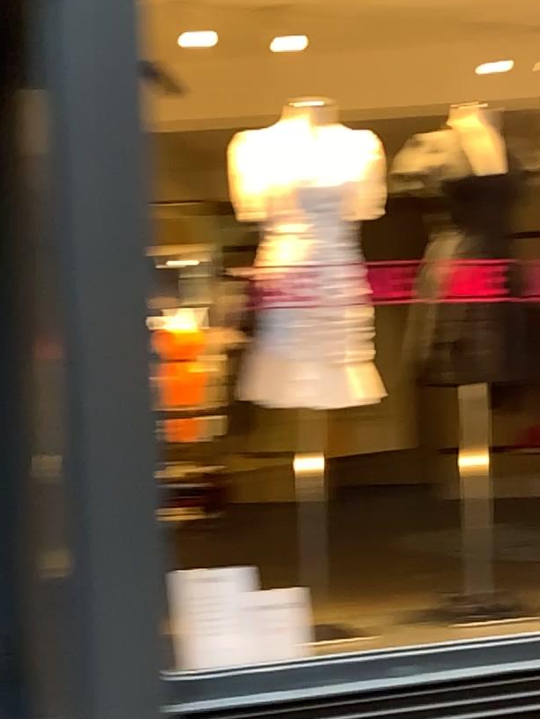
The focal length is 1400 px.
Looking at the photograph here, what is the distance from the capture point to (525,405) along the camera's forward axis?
481 cm

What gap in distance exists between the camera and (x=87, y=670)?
3822 mm

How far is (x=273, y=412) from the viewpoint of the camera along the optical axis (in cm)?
438

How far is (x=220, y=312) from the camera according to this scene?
4373mm

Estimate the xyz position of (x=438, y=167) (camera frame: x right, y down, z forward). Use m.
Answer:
(0.56, -0.64, 4.68)

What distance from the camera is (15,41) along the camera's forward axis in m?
4.17

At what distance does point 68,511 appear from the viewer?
12.7ft

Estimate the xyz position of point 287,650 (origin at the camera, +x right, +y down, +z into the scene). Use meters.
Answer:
(0.05, 0.87, 4.14)

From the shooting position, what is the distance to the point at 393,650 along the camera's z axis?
4.25 m

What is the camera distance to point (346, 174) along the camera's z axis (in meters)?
4.40

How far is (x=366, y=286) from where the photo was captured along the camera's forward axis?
4330mm
